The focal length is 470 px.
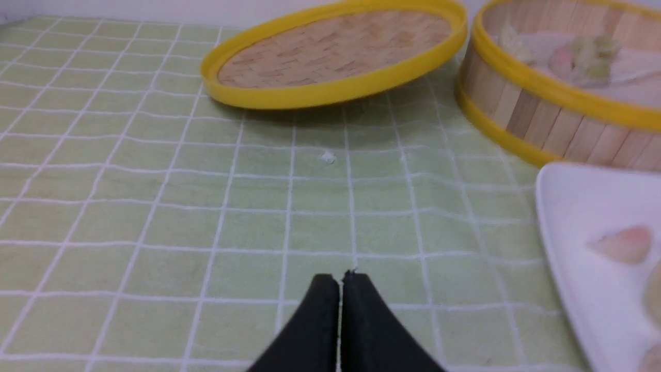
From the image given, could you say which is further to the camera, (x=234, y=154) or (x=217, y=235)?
(x=234, y=154)

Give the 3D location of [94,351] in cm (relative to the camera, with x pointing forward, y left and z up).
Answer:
(25.2, 12.8, -8.6)

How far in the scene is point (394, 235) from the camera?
0.337 metres

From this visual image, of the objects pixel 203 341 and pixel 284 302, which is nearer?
pixel 203 341

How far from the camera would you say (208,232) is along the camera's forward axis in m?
0.325

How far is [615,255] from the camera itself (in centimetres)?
33.1

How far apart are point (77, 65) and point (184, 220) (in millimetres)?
267

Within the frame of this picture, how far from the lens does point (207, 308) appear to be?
10.98 inches

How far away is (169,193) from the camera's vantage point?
0.350 meters

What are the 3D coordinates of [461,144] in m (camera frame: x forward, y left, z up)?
(0.433, -0.120, 0.044)

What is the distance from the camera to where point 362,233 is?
336 mm

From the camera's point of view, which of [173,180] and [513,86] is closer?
[173,180]

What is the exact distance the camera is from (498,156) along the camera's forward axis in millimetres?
422

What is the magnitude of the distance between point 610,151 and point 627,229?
6.9cm

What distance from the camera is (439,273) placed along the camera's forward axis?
0.316m

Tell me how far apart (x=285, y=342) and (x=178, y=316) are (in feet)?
0.696

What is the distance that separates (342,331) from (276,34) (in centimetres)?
50.3

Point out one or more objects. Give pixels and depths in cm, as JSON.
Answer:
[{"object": "plate", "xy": [563, 206], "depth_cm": 36.2}, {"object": "basket", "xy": [522, 111], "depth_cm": 40.5}]
